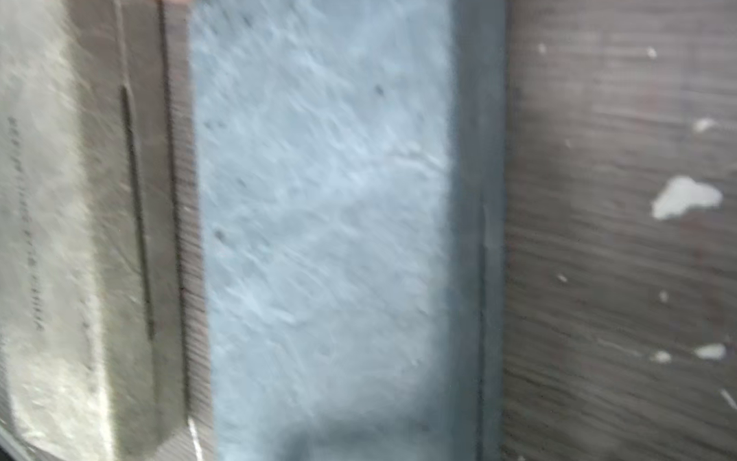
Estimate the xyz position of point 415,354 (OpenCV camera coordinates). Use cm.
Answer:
(0.9, 2.1, 8.2)

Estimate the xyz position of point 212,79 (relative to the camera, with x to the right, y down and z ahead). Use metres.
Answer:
(-0.033, -0.030, 0.103)

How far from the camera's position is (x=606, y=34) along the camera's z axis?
8.9 cm

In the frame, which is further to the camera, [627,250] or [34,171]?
[34,171]

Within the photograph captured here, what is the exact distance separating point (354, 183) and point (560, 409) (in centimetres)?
6.7

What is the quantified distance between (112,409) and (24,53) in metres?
0.105

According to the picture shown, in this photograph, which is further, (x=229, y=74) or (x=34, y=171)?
(x=34, y=171)

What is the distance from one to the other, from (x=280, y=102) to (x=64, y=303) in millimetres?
108

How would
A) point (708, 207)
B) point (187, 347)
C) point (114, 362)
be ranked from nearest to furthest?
point (708, 207) < point (114, 362) < point (187, 347)

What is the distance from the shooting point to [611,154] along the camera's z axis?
0.297ft

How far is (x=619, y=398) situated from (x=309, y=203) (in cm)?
7.5

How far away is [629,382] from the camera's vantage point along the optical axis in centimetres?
9.2

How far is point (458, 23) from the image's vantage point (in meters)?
0.076

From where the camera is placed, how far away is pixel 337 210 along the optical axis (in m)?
0.088

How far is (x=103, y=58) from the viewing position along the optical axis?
0.147 metres

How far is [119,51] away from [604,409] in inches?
6.48

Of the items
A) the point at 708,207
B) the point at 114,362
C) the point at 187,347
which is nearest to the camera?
the point at 708,207

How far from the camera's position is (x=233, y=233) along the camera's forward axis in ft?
0.339

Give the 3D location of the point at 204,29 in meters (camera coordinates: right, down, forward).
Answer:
(-0.034, -0.039, 0.103)

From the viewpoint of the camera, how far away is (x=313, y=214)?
91 millimetres

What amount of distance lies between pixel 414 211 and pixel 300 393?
4.5cm

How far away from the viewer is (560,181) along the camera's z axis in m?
0.096
